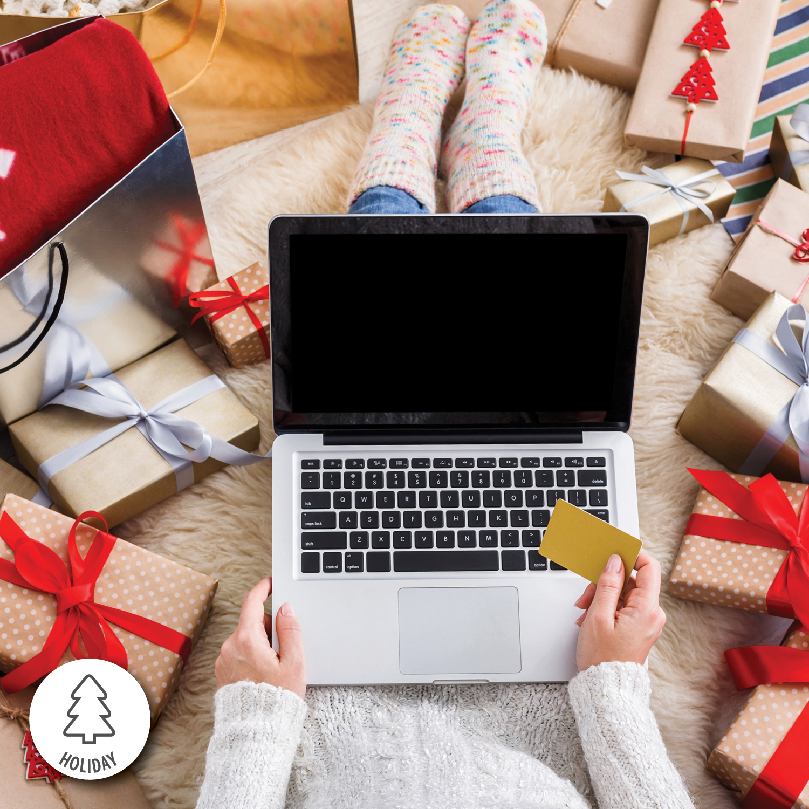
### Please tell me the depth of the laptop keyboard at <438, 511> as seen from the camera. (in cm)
90.1 centimetres

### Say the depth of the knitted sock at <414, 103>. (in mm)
1132 millimetres

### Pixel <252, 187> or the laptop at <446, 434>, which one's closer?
the laptop at <446, 434>

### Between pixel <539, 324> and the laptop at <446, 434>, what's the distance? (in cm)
12.7 centimetres

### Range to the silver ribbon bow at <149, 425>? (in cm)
96.3 centimetres

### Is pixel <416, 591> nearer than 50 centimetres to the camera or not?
nope

